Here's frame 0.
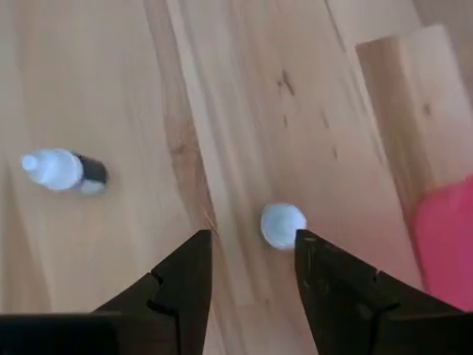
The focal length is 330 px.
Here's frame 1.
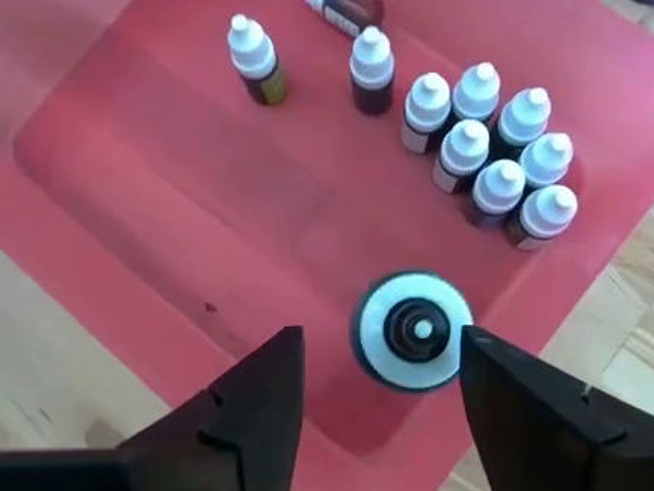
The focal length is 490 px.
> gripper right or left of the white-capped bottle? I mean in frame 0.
right
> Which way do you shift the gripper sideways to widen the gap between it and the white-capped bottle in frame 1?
left
